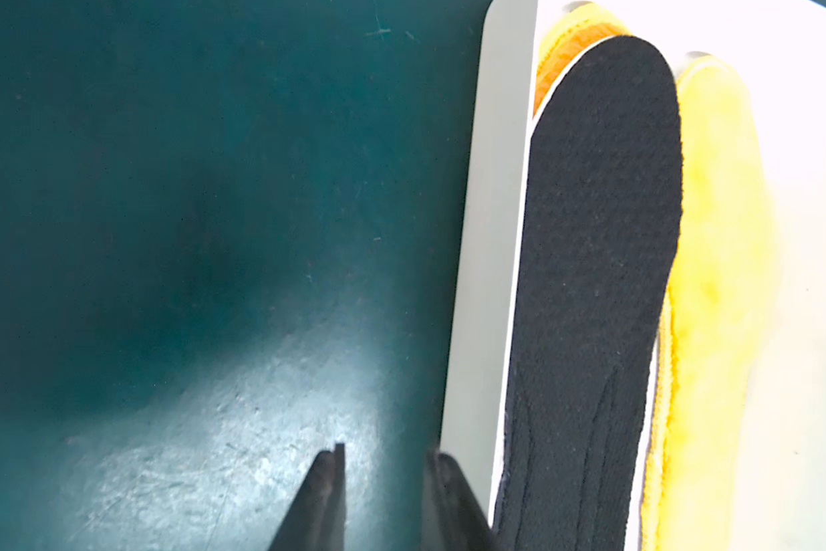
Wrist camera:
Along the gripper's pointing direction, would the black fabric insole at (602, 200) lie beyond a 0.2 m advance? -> no
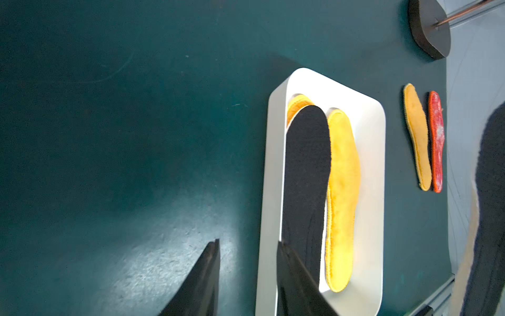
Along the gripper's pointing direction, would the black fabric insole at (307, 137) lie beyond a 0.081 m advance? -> yes
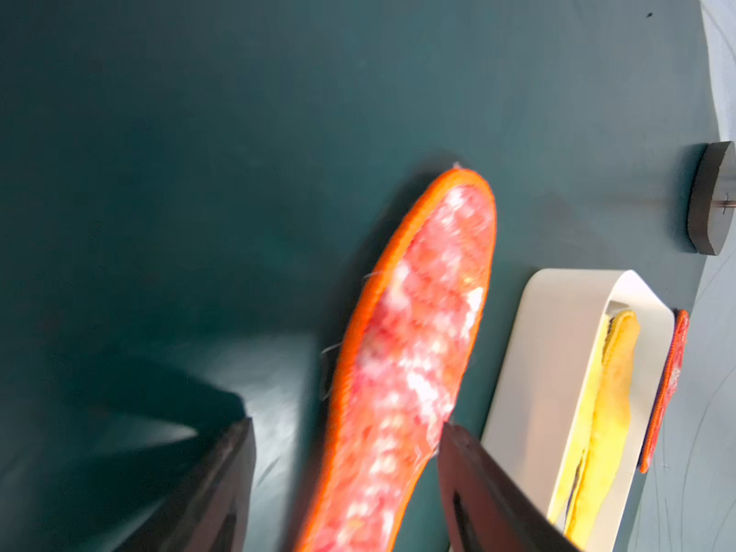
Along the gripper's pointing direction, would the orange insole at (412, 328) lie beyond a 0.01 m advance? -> yes
